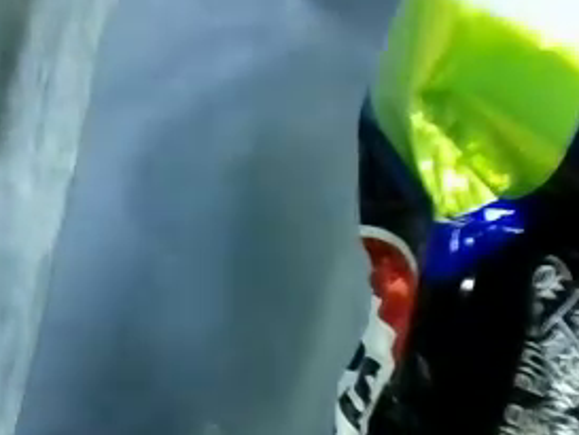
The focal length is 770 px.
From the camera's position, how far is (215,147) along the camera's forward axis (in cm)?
25.6

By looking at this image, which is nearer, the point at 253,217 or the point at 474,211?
the point at 474,211

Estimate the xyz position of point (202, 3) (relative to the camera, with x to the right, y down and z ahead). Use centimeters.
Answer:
(-2.8, -7.3, 25.4)

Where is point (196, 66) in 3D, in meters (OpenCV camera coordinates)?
(-0.030, -0.051, 0.254)

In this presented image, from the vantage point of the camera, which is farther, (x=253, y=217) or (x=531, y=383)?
(x=253, y=217)

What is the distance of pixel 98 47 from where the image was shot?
246 millimetres

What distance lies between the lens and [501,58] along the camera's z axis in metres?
0.10

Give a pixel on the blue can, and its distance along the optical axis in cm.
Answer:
[512, 385], 10.1 cm

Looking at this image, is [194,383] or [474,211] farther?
[194,383]

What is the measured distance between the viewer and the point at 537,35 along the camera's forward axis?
9.4cm

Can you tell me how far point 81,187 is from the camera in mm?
244

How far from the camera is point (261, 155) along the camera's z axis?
0.854 feet

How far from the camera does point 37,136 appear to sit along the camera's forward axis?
23.8 centimetres

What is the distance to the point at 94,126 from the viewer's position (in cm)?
24.5

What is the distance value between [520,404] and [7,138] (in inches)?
7.42

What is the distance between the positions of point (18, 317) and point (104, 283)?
0.03 m

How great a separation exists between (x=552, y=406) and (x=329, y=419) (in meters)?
0.17
